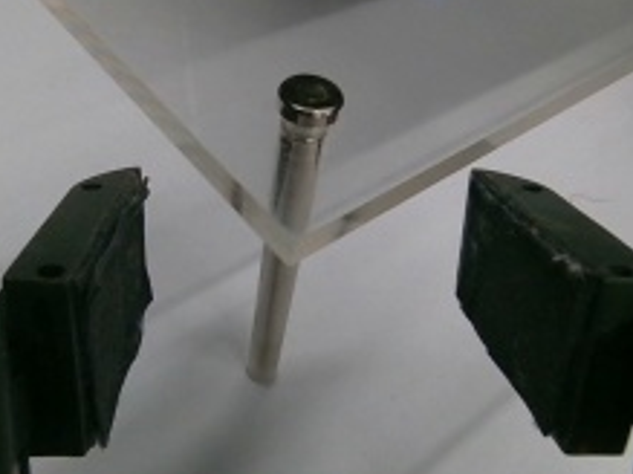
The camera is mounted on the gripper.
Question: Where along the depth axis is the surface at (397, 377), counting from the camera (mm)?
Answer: 135 millimetres

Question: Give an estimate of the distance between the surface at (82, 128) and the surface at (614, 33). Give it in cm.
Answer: 19.2 centimetres

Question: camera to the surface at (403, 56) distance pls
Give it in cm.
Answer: 19.2 centimetres

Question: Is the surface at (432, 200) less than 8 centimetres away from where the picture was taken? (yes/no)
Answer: no

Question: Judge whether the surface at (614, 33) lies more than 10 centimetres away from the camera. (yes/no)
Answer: yes

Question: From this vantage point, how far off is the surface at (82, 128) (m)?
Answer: 0.145 metres

